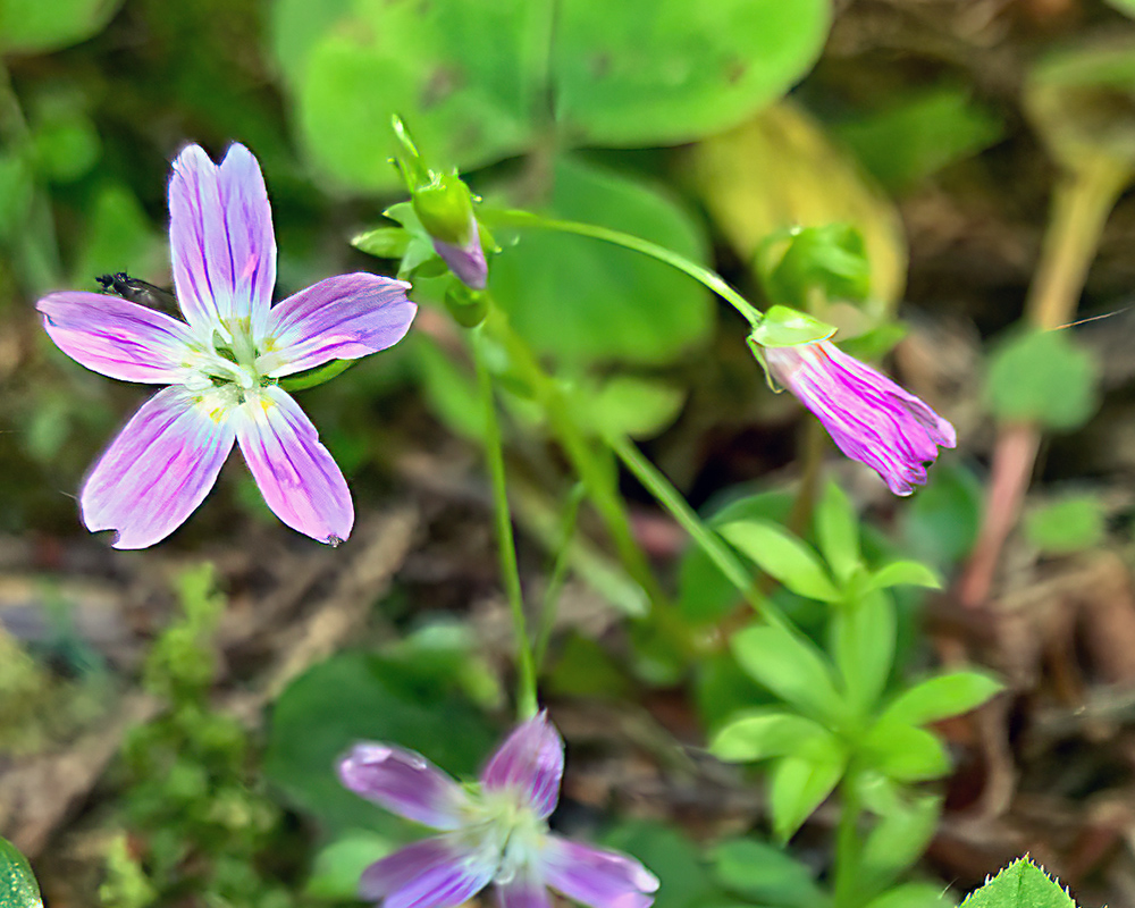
| estimated depth of the flower petal at (864, 411) | 3 inches |
| nearest pick (the green sepal at (789, 328), the green leaf at (371, 717)) | the green sepal |
| camera-to-small fly distance | 3 inches |
